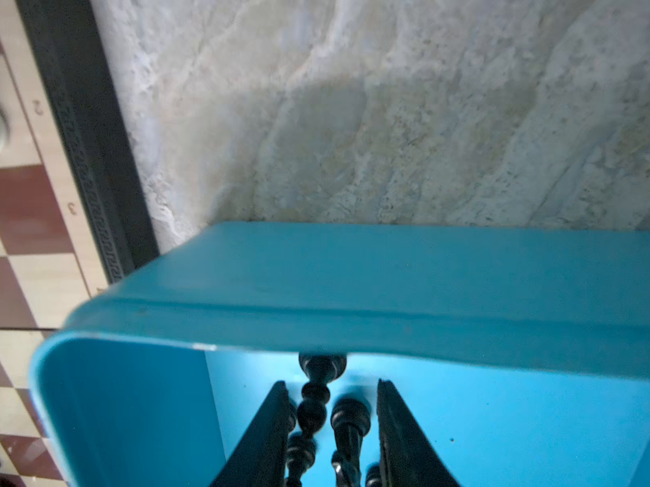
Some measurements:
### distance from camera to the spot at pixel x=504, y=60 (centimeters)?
Approximately 7.7 cm.

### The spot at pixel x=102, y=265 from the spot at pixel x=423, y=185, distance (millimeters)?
About 120 mm.

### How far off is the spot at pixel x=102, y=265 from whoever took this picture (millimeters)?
Around 105 mm.

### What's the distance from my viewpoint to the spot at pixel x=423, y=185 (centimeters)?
It's about 9.2 cm away.

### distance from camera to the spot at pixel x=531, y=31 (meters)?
Approximately 0.074 m.

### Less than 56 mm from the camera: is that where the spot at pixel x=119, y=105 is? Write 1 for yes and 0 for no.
0

